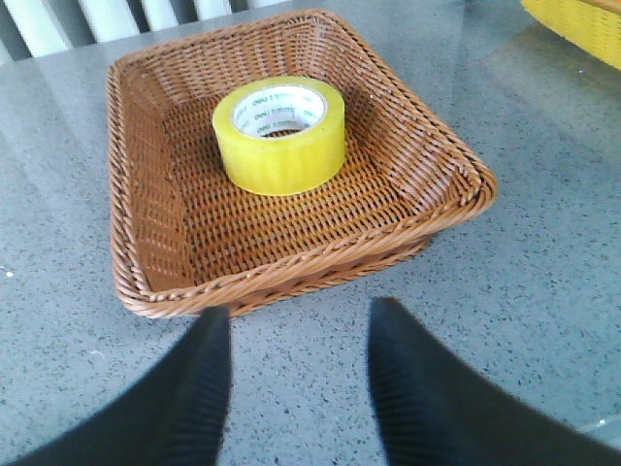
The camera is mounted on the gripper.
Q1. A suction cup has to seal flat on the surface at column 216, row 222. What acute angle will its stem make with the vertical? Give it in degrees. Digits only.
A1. 2

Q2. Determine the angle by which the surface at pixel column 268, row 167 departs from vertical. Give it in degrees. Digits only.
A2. 0

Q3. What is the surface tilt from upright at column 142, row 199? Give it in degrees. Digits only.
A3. 24

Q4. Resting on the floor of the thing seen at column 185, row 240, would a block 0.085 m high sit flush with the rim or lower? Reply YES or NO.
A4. NO

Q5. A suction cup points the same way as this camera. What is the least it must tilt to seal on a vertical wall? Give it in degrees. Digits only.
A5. 47

